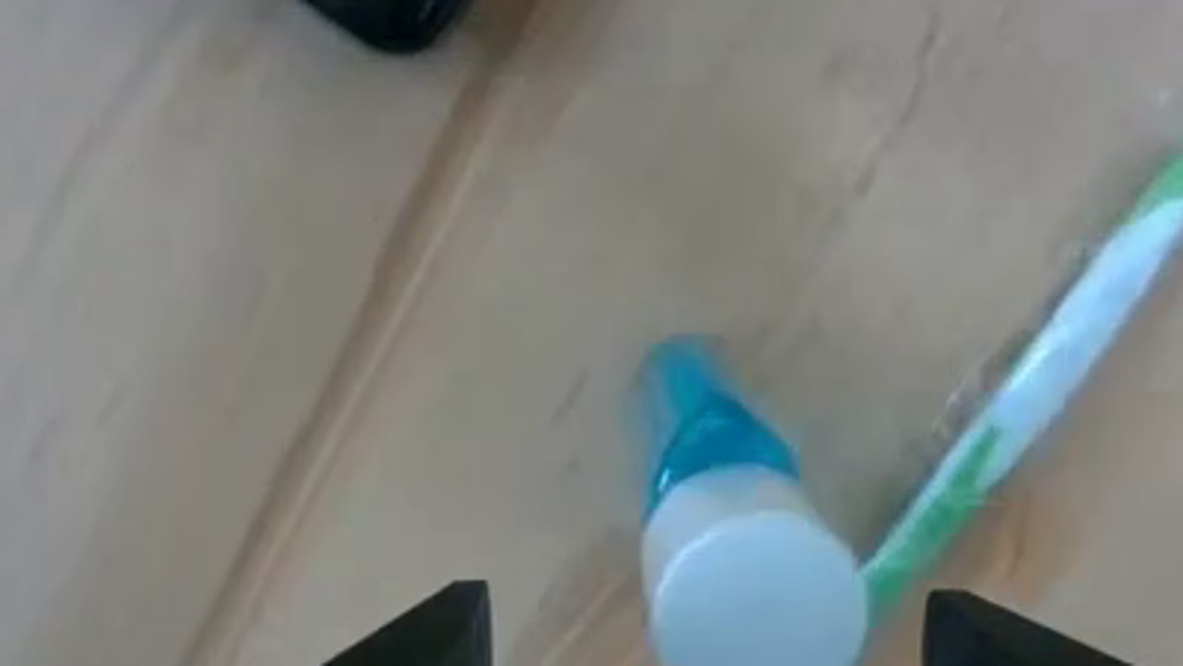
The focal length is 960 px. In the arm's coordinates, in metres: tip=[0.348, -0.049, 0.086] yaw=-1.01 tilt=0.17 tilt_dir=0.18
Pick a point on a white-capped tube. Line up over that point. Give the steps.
White-capped tube: at (729, 557)
Going straight down, the gripper lands at: (712, 626)
Offset right in the image ≈ 0.001 m
Offset up in the image ≈ 0.009 m
Image right, in the arm's axes = (cos(yaw), sin(yaw)) = (cos(-1.01), sin(-1.01)) = (0.532, -0.847)
Image up, in the arm's axes = (-sin(yaw), cos(yaw)) = (0.847, 0.532)
Move = offset right × image right + offset up × image up = 0.001 × (0.532, -0.847) + 0.009 × (0.847, 0.532) = (0.008, 0.004) m
New position = tip + move = (0.348, -0.049) + (0.008, 0.004) = (0.356, -0.045) m
Distance to move = √(0.008² + 0.004²) = 0.009 m
Lined up already (within 0.02 m)? 0.009 < 0.02, so yes
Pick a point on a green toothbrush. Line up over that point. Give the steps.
Green toothbrush: at (971, 481)
Going straight down, the gripper lands at: (712, 626)
Offset right in the image ≈ 0.060 m
Offset up in the image ≈ 0.000 m
Image right, in the arm's axes = (cos(yaw), sin(yaw)) = (cos(-1.01), sin(-1.01)) = (0.532, -0.847)
Image up, in the arm's axes = (-sin(yaw), cos(yaw)) = (0.847, 0.532)
Move = offset right × image right + offset up × image up = 0.060 × (0.532, -0.847) + 0.000 × (0.847, 0.532) = (0.032, -0.051) m
New position = tip + move = (0.348, -0.049) + (0.032, -0.051) = (0.380, -0.100) m
Distance to move = √(0.032² + (-0.051)²) = 0.060 m
Lined up already (within 0.02 m)? 0.060 ≥ 0.02, so no
